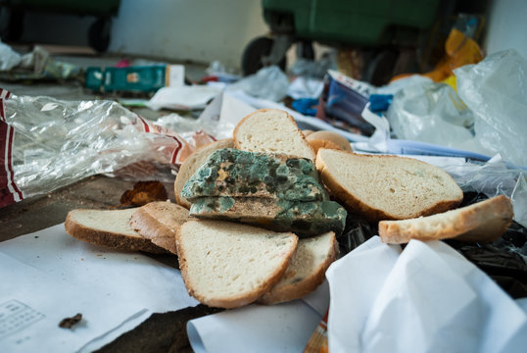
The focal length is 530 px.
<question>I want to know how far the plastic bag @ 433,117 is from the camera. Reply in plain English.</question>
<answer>The photo places the plastic bag @ 433,117 at a depth of 67 cm.</answer>
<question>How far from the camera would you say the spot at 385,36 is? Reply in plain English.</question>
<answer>The distance from the camera to the spot at 385,36 comes out to 112 cm.</answer>
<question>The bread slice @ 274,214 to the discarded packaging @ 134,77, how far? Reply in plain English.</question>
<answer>distance from the bread slice @ 274,214 to the discarded packaging @ 134,77 is roughly 63 cm</answer>
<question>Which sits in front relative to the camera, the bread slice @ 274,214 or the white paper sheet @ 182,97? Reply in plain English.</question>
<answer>Looking at the bread slice @ 274,214 and the white paper sheet @ 182,97, the camera sits closer to the bread slice.</answer>
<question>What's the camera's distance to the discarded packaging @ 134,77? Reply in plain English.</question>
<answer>Looking through the camera, the discarded packaging @ 134,77 is about 99 cm away.</answer>
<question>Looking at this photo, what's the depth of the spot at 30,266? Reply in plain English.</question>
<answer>Judging by eye, the spot at 30,266 is 45 cm from the camera.</answer>
